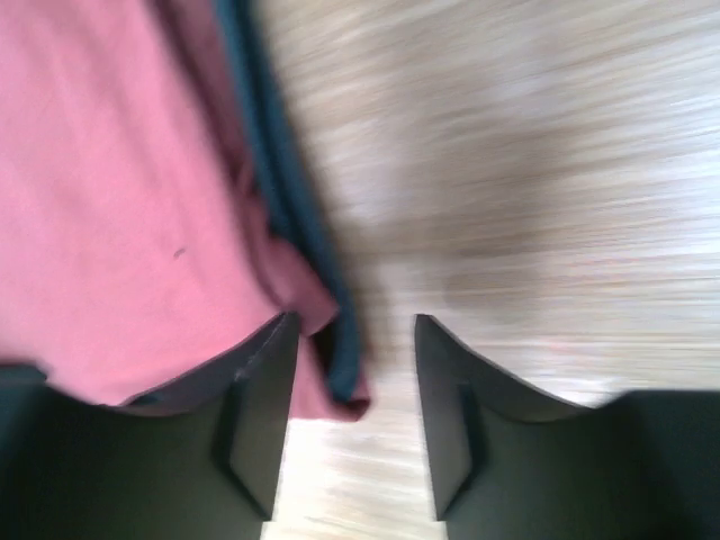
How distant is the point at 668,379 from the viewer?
0.135 metres

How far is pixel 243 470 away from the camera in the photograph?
0.084 metres

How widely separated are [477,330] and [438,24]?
0.324 feet

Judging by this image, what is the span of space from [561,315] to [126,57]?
0.575ft

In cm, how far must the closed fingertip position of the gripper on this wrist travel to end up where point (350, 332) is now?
2.9

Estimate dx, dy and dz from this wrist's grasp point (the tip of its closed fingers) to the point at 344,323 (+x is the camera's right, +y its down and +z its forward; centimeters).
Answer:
(-0.4, 0.3, 2.6)

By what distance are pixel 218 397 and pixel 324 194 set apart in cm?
9.9

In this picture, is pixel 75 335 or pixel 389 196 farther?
pixel 75 335

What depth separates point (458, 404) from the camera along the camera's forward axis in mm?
84

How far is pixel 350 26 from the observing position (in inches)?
5.22

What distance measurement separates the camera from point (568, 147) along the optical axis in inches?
4.77

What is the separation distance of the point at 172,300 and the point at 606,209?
17.7cm

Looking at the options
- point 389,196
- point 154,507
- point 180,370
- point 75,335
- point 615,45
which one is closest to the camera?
point 154,507

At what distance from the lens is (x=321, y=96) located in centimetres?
14.6

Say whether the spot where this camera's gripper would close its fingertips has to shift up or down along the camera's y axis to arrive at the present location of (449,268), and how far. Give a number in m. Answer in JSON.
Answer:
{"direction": "up", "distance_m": 0.018}

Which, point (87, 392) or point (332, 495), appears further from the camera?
point (87, 392)

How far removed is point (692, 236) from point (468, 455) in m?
0.091

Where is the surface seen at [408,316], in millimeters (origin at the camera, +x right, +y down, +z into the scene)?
(18, 18, 167)

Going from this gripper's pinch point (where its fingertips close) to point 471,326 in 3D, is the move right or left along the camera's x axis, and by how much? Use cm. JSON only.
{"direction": "right", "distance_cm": 4.2}

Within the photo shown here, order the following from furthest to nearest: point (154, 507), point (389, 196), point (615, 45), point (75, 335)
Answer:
1. point (75, 335)
2. point (389, 196)
3. point (615, 45)
4. point (154, 507)

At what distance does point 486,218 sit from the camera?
139mm

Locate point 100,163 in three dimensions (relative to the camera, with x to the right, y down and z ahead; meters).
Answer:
(-0.113, -0.046, 0.189)

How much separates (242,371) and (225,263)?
0.083m

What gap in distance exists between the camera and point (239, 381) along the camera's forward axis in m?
0.086

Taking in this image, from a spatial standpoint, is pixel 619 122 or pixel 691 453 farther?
pixel 619 122

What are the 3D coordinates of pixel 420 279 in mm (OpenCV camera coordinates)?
(21, 4, 159)

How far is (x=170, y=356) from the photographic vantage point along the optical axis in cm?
21.9
